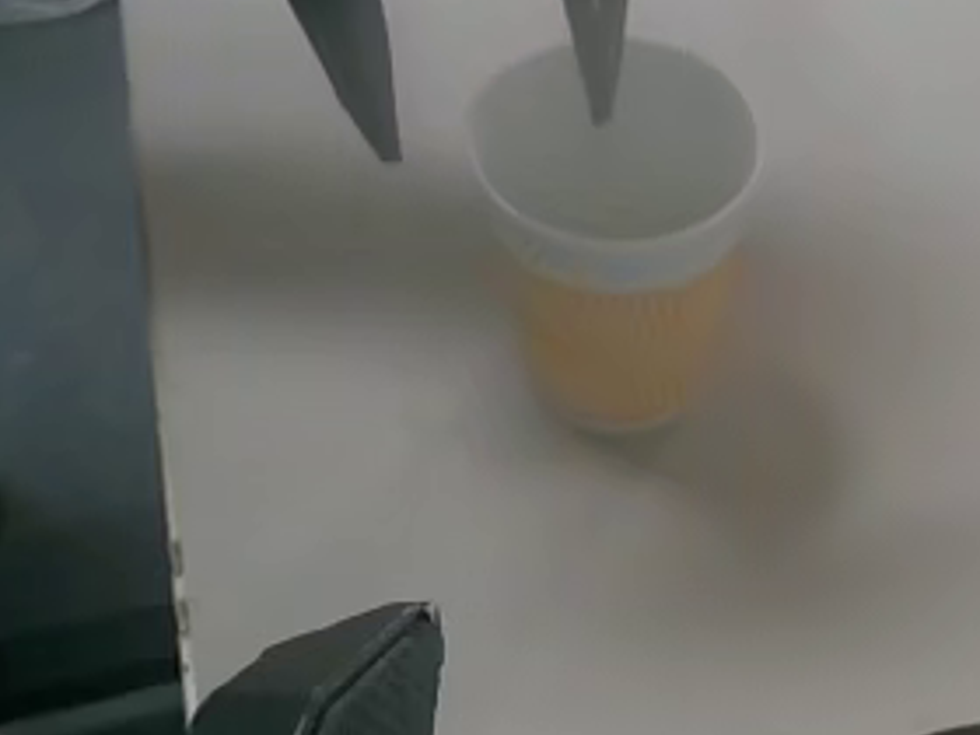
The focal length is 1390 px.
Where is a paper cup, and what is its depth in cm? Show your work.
Pixel: (652, 299)
Opposite edges: (512, 262), (742, 201)
Apparent span = √((742 − 512)² + (262 − 201)²) = 238 px
Real span ≈ 5.8 cm
Depth = focal length × real span / apparent span = 1390 × 5.8 / 238 = 33.9 cm
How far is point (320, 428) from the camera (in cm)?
38.2
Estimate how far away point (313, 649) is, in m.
0.09
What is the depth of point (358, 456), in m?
0.38
